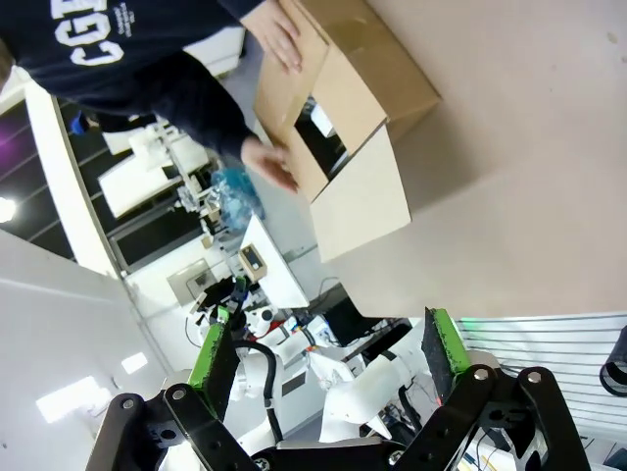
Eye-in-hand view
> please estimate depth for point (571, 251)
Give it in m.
0.356 meters
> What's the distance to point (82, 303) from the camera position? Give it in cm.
346.3 centimeters
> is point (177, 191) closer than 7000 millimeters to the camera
yep
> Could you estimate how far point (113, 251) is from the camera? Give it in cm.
474.0 centimeters
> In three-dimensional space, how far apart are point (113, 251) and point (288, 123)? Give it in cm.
507.6 centimeters
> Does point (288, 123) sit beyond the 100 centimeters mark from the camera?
nope
